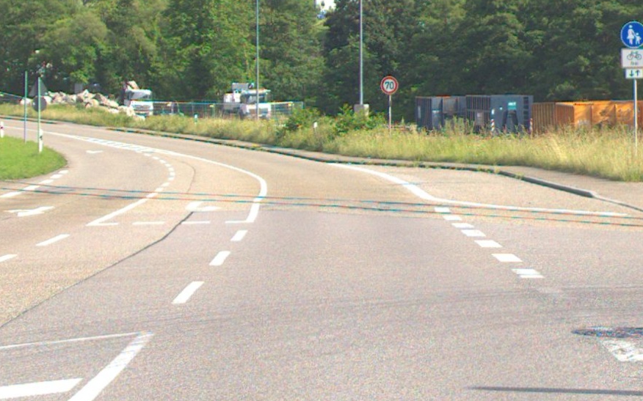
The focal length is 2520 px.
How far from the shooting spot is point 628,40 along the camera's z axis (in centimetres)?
5754

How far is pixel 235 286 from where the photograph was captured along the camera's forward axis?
22.7 metres

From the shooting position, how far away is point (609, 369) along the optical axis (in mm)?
15149

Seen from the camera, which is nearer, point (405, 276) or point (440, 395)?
point (440, 395)

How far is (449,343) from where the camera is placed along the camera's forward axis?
668 inches

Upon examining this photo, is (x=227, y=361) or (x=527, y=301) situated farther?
(x=527, y=301)

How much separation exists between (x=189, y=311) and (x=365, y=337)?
268 centimetres

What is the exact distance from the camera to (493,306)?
66.7 ft

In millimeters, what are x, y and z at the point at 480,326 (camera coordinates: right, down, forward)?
(1154, 914, 18292)

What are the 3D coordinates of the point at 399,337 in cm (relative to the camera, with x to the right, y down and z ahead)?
(54, 94, 1740)

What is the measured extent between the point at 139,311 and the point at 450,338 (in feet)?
11.5

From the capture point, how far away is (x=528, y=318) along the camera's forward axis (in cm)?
1897

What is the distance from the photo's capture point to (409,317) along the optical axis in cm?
1919

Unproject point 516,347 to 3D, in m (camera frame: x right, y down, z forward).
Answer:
(1.27, 0.96, 16.38)

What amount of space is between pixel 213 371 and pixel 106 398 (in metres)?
1.52

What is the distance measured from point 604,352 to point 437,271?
27.5 feet

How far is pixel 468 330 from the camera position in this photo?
17932 millimetres

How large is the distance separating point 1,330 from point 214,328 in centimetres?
157

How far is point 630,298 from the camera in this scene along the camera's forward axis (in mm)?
21121

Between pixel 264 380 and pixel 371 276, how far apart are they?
952cm

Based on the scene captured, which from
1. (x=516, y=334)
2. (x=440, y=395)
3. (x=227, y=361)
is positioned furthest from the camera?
(x=516, y=334)

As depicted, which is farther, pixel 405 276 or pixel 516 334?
pixel 405 276

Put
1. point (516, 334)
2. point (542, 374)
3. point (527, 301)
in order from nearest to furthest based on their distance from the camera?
point (542, 374), point (516, 334), point (527, 301)
